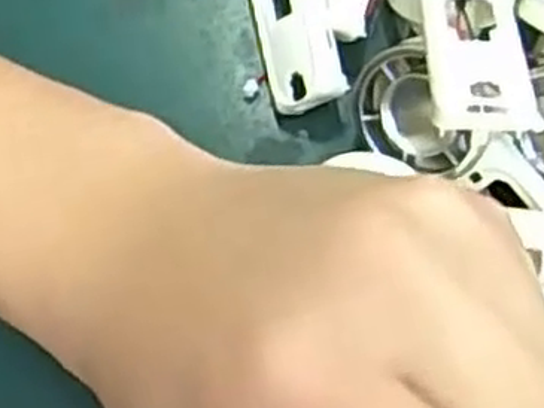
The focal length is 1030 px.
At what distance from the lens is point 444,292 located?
0.494ft

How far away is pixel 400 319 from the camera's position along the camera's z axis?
14.6 centimetres

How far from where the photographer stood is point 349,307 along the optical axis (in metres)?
0.145

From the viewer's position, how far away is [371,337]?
0.473ft

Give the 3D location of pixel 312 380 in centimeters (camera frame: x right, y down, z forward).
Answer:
(0.5, 2.4, 14.0)

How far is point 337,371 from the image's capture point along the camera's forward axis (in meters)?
0.141

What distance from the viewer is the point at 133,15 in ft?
1.030

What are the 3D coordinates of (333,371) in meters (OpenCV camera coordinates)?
(0.008, 0.023, 0.141)

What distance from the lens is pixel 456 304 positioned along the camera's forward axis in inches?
5.93

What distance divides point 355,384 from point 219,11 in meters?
0.201

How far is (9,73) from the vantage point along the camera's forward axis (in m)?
0.240

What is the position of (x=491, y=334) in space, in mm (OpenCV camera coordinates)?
(32, 19, 151)

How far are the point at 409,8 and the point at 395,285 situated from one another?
161 mm

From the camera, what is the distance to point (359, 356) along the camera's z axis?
0.142m
